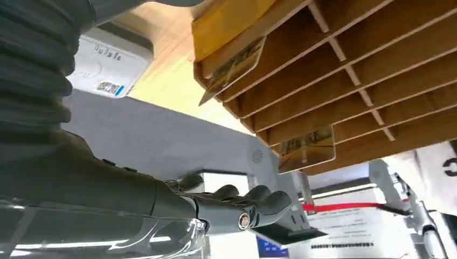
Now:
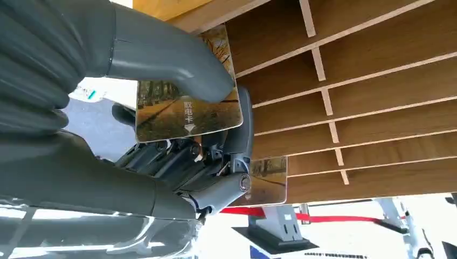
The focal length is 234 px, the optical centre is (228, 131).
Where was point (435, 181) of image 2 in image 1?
[438, 132]
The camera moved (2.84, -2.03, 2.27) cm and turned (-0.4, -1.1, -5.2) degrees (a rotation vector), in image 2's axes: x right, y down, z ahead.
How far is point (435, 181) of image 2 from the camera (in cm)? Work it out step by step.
Same point in image 1: (438, 132)
Lens distortion: small
With the camera's turn undone = (438, 132) rotated by (0.4, 1.1, 5.2) degrees = (445, 150)
Disparity in y = 150 - 181 = -31 px
Pixels from centre = 150 - 131 = 19 px
Depth = (focal length * move down - pixels from centre * move ahead) / disparity = (234 * (-2.03) - 19 * 2.27) / (-31) = (-475.02 - 43.13) / (-31) = -518.15 / (-31) = 16.7 cm
